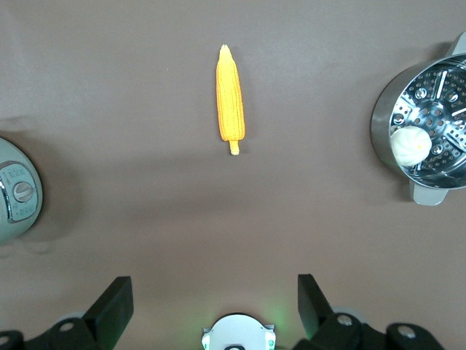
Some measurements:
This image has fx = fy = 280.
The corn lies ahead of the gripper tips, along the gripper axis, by 39.3cm.
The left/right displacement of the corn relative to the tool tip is 0.8cm right.
